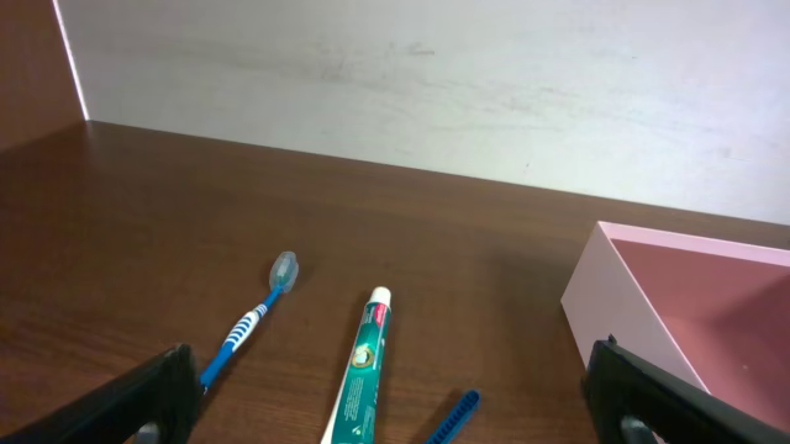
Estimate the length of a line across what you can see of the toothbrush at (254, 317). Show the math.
Physical size ≈ 13.2 cm
Edges: (207, 391), (296, 255)
Apparent size = √((296 - 207)² + (391 - 255)²) = 163 px
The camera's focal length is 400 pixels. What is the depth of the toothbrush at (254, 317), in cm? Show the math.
Depth = focal length × physical size / apparent size = 400 × 13.2 / 163 = 32.4 cm
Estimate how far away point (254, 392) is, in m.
0.27
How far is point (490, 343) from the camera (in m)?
0.33
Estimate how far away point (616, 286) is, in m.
0.30
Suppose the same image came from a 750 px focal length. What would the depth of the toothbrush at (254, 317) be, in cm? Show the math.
Depth = focal length × physical size / apparent size = 750 × 13.2 / 163 = 60.7 cm
